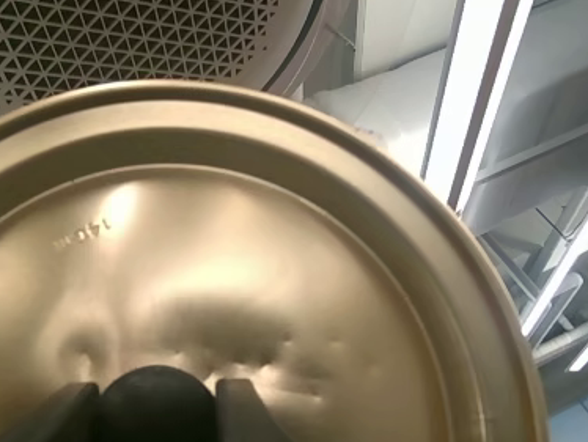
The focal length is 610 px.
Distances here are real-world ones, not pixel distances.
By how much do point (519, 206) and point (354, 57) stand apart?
3.111 feet

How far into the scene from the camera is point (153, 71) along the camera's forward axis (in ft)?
4.058

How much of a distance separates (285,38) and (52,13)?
507 millimetres

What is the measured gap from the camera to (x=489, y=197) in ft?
7.794

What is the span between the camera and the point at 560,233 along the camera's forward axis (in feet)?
12.006

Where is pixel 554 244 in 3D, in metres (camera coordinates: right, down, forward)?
(1.585, 0.153, 3.901)

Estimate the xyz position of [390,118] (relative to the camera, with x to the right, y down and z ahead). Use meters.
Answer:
(0.339, -0.361, 2.264)

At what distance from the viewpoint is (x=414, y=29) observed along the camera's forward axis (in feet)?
7.237

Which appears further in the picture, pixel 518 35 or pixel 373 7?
pixel 373 7

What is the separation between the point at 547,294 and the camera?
384.8 centimetres

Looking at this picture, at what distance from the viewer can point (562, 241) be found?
374.3 centimetres

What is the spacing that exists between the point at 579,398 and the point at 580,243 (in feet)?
7.140

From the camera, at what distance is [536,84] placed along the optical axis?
211.3 centimetres

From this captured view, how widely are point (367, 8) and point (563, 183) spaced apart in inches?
45.83

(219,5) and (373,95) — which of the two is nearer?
(219,5)

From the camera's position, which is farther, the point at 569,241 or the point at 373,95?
the point at 569,241

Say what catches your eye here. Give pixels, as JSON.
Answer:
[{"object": "lid", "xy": [147, 255]}]

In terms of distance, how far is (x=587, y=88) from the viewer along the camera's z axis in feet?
7.378
